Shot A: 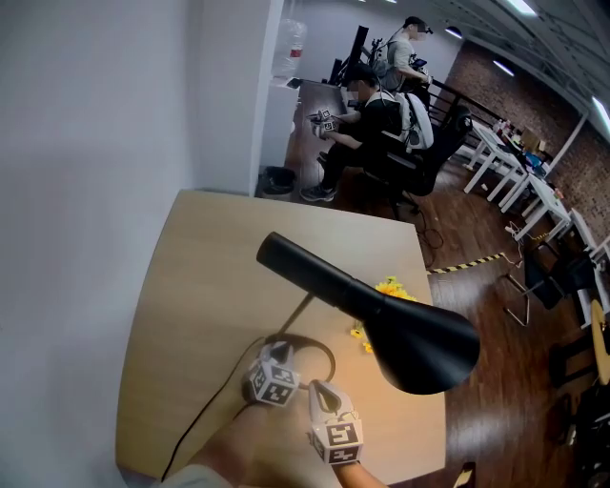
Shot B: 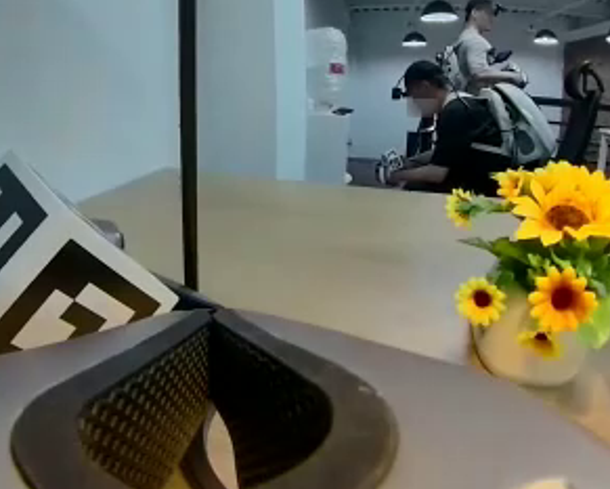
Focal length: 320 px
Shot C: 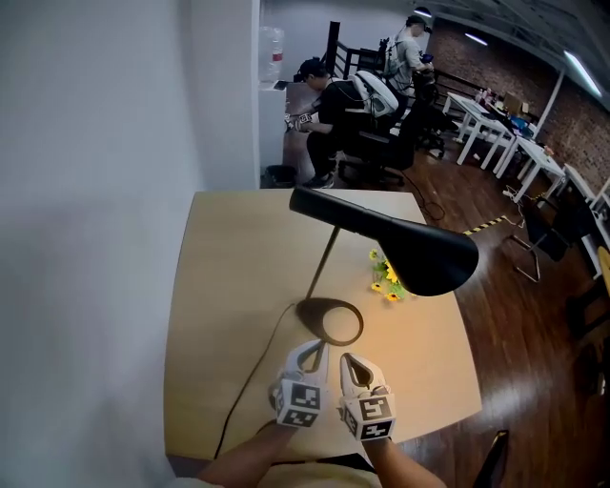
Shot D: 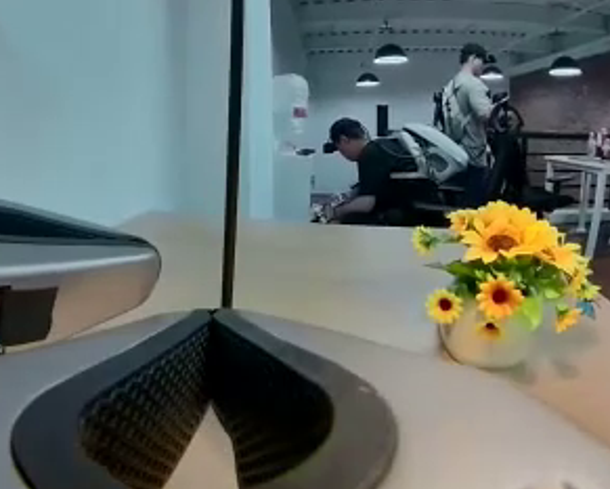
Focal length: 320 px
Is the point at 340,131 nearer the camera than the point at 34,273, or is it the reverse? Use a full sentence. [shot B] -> Of the two, the point at 340,131 and the point at 34,273, the one nearest the camera is the point at 34,273.
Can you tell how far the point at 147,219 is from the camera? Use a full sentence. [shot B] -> Measured from the camera, the point at 147,219 is 49.4 centimeters away.
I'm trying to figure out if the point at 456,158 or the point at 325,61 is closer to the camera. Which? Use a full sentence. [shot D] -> When the point at 456,158 and the point at 325,61 are compared by distance to the camera, the closer is the point at 456,158.
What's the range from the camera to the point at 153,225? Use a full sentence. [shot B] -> The point at 153,225 is at a depth of 47.5 centimeters.
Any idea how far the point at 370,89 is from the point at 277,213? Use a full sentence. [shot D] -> The estimated distance from the point at 277,213 to the point at 370,89 is 353.3 centimeters.
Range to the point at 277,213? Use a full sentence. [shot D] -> The photo places the point at 277,213 at a depth of 181.1 centimeters.
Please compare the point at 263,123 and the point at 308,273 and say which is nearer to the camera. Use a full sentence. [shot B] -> The point at 263,123 and the point at 308,273 differ in depth, and the closer of them is the point at 308,273.
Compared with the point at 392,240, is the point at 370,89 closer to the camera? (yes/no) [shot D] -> No.
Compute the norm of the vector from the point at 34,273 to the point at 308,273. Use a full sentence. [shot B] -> The Euclidean distance from the point at 34,273 to the point at 308,273 measures 33.3 centimeters.
